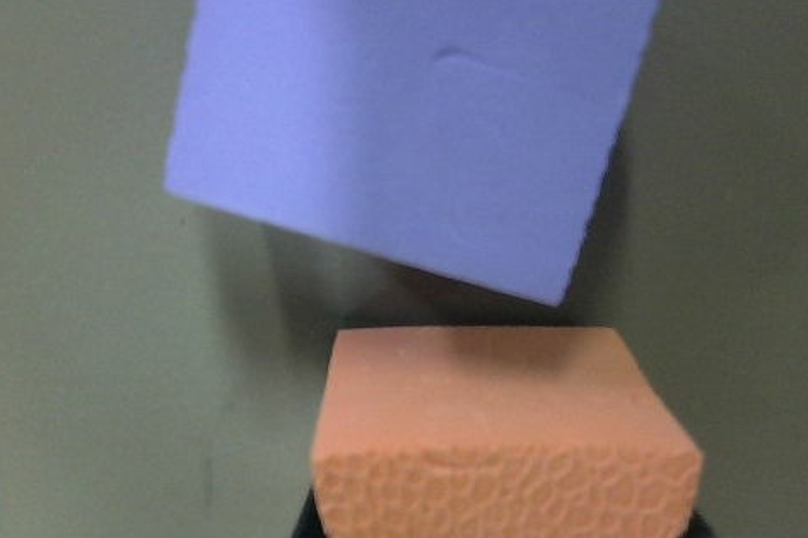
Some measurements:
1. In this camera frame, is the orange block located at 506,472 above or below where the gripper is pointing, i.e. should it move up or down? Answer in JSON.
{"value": "up"}
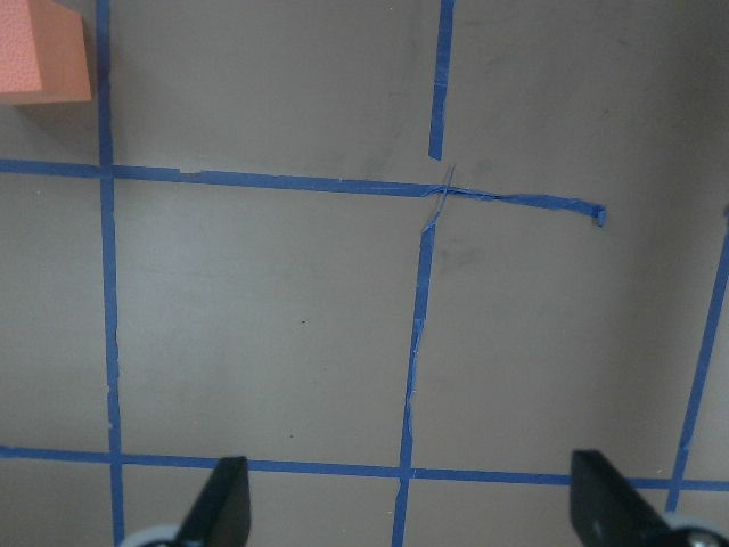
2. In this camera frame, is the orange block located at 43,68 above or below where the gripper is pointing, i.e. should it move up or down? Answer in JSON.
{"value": "up"}
